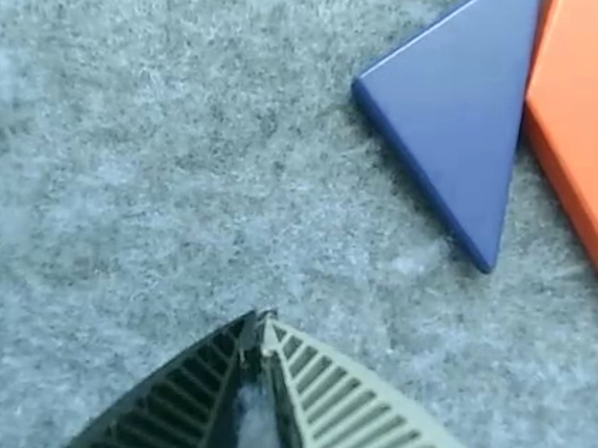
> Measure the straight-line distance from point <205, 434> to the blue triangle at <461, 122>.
0.08 m
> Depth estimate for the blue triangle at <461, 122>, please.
0.12 m
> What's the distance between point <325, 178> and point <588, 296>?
0.06 m
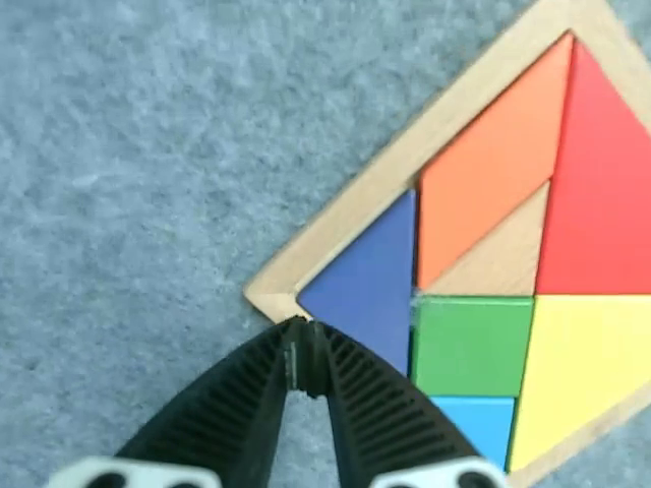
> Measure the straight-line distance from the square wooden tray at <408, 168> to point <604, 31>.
0.06 m
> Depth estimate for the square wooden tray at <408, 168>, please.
0.13 m
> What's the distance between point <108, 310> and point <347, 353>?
0.08 m
